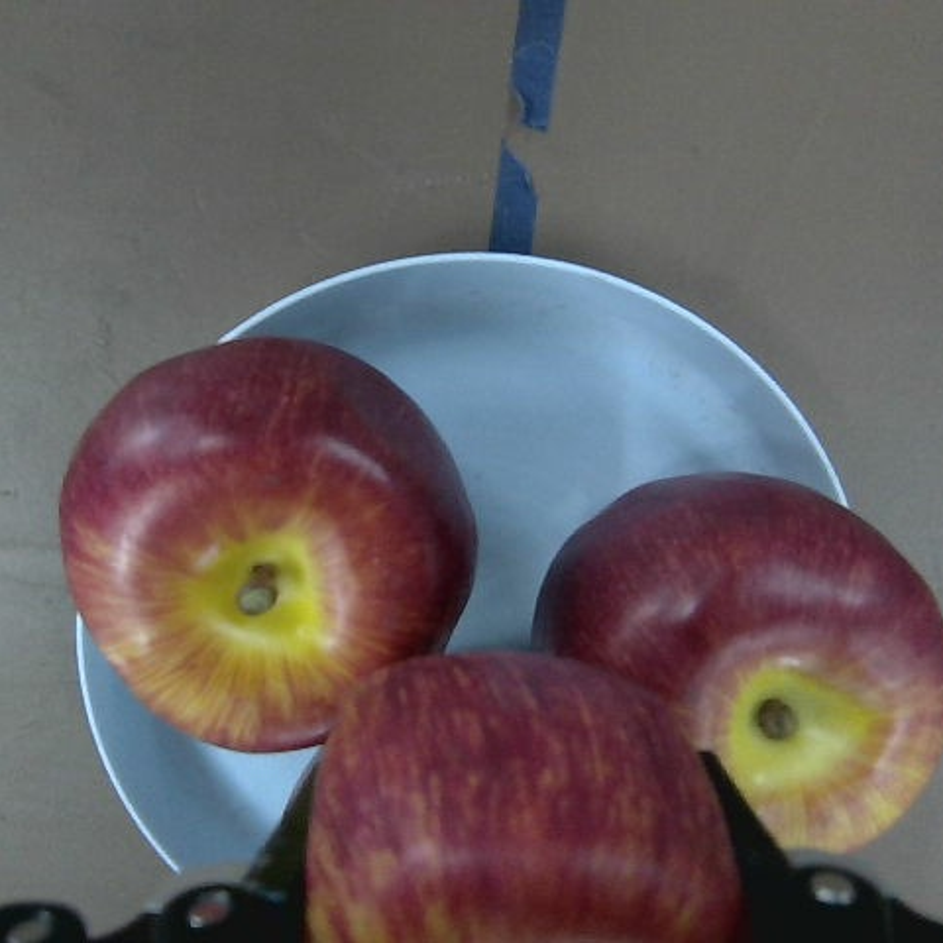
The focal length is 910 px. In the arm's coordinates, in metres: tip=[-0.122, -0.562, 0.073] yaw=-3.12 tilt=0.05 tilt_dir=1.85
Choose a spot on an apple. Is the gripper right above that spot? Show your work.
Apple: pixel (517, 806)
Going straight down, the gripper lands at: (487, 659)
Error right in the picture ≈ -0.002 m
Error up in the picture ≈ 0.025 m (as if seen from straight overhead; perspective puts the point's pixel below the landing spot)
Picture right, in the arm's axes = (cos(yaw), sin(yaw)) = (cos(-3.12), sin(-3.12)) = (-1.000, -0.022)
Picture up, in the arm's axes = (-sin(yaw), cos(yaw)) = (0.022, -1.000)
Move = error right × picture right + error up × picture up = -0.002 × (-1.000, -0.022) + 0.025 × (0.022, -1.000) = (0.003, -0.025) m
Target = tip + move = (-0.122, -0.562) + (0.003, -0.025) = (-0.119, -0.587) m
Distance to move = √(0.003² + (-0.025)²) = 0.025 m
Lined up (within 0.02 m)? 0.025 ≥ 0.02, so no
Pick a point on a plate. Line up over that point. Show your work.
Plate: pixel (596, 393)
Going straight down, the gripper lands at: (487, 659)
Error right in the picture ≈ 0.026 m
Error up in the picture ≈ 0.066 m
Picture right, in the arm's axes = (cos(yaw), sin(yaw)) = (cos(-3.12), sin(-3.12)) = (-1.000, -0.022)
Picture up, in the arm's axes = (-sin(yaw), cos(yaw)) = (0.022, -1.000)
Move = error right × picture right + error up × picture up = 0.026 × (-1.000, -0.022) + 0.066 × (0.022, -1.000) = (-0.025, -0.067) m
Target = tip + move = (-0.122, -0.562) + (-0.025, -0.067) = (-0.147, -0.629) m
Distance to move = √((-0.025)² + (-0.067)²) = 0.072 m
Lined up already (within 0.02 m)? 0.072 ≥ 0.02, so no
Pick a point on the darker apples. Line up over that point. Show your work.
Darker apples: pixel (266, 539)
Going straight down, the gripper lands at: (487, 659)
Error right in the picture ≈ -0.040 m
Error up in the picture ≈ 0.048 m
Picture right, in the arm's axes = (cos(yaw), sin(yaw)) = (cos(-3.12), sin(-3.12)) = (-1.000, -0.022)
Picture up, in the arm's axes = (-sin(yaw), cos(yaw)) = (0.022, -1.000)
Move = error right × picture right + error up × picture up = -0.040 × (-1.000, -0.022) + 0.048 × (0.022, -1.000) = (0.041, -0.047) m
Target = tip + move = (-0.122, -0.562) + (0.041, -0.047) = (-0.081, -0.609) m
Distance to move = √(0.041² + (-0.047)²) = 0.062 m
Lined up already (within 0.02 m)? 0.062 ≥ 0.02, so no
